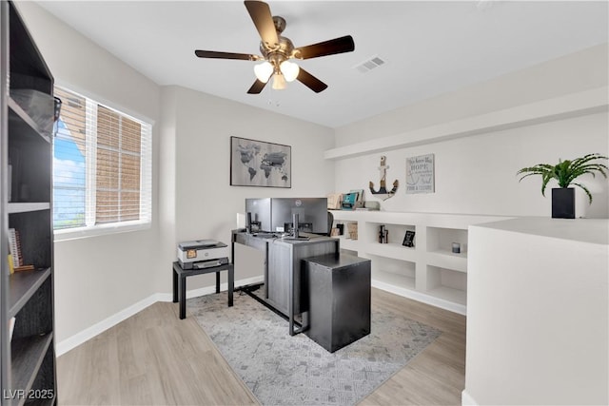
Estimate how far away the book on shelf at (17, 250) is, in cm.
127.7
